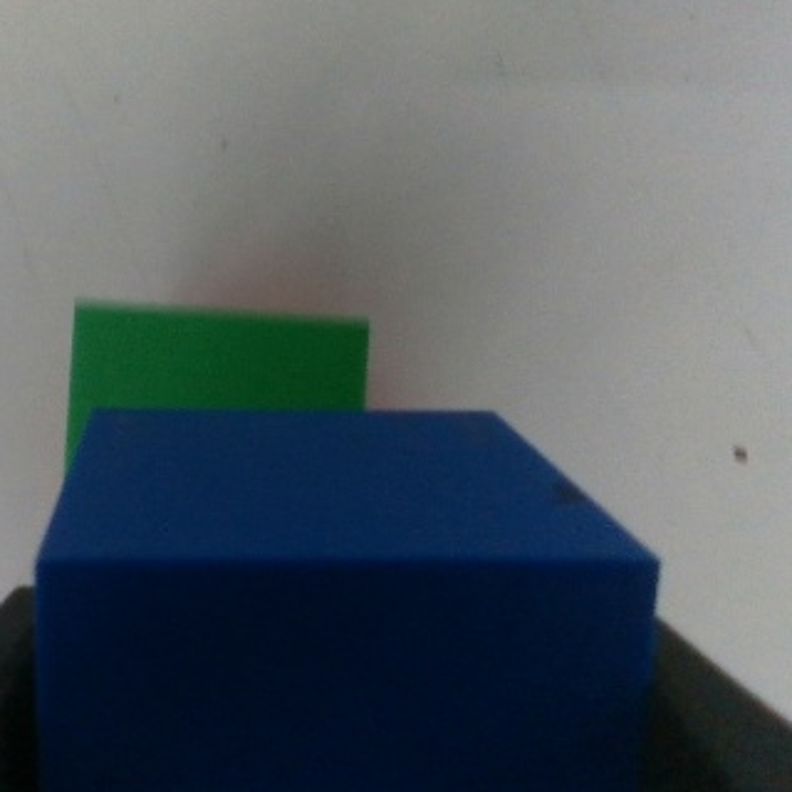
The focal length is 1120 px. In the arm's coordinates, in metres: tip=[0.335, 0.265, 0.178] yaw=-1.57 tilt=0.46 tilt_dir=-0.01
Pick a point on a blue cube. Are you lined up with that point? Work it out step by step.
Blue cube: pixel (345, 597)
Where the gripper would land: (302, 696)
Gap right in the image ≈ 0.003 m
Gap up in the image ≈ 0.011 m
Image right, in the arm's axes = (cos(yaw), sin(yaw)) = (cos(-1.57), sin(-1.57)) = (0.001, -1.000)
Image up, in the arm's axes = (-sin(yaw), cos(yaw)) = (1.000, 0.001)
Move = gap right · image right + gap up · image up = 0.003 · (0.001, -1.000) + 0.011 · (1.000, 0.001) = (0.011, -0.003) m
Target = tip + move = (0.335, 0.265) + (0.011, -0.003) = (0.346, 0.262) m
Distance to move = √(0.011² + (-0.003)²) = 0.011 m
Lined up (within 0.02 m)? 0.011 < 0.02, so yes
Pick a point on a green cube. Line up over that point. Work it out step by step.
Green cube: pixel (164, 360)
Where the gripper would land: (302, 696)
Gap right in the image ≈ -0.021 m
Gap up in the image ≈ 0.047 m
Image right, in the arm's axes = (cos(yaw), sin(yaw)) = (cos(-1.57), sin(-1.57)) = (0.001, -1.000)
Image up, in the arm's axes = (-sin(yaw), cos(yaw)) = (1.000, 0.001)
Move = gap right · image right + gap up · image up = -0.021 · (0.001, -1.000) + 0.047 · (1.000, 0.001) = (0.047, 0.021) m
Target = tip + move = (0.335, 0.265) + (0.047, 0.021) = (0.382, 0.286) m
Distance to move = √(0.047² + 0.021²) = 0.051 m
Lined up before moving (within 0.02 m)? 0.051 ≥ 0.02, so no
